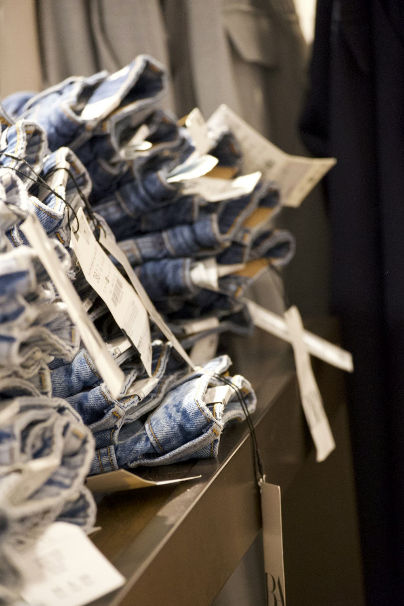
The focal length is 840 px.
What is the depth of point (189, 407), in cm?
53.1
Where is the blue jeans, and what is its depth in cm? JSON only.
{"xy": [179, 423], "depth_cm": 53.4}
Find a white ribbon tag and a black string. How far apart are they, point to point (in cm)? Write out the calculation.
White ribbon tag: at (112, 289), depth ≈ 53.7 cm
Black string: at (251, 428), depth ≈ 57.9 cm
Gap across the image ≈ 13.1 cm
Depth gap = 57.9 - 53.7 = 4.2 cm
Straight-line distance = √(gap across the image² + depth gap²) = √(13.1² + 4.2²) = 13.8 cm
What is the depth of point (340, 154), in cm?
84.0
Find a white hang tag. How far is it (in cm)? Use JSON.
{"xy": [74, 305], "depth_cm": 44.1}
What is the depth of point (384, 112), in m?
0.798
